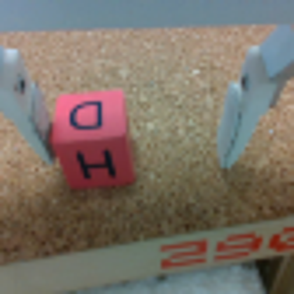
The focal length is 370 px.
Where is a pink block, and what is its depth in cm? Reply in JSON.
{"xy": [89, 141], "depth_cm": 16.9}
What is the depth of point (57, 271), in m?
0.180
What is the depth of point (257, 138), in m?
0.210
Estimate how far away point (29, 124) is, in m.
0.160
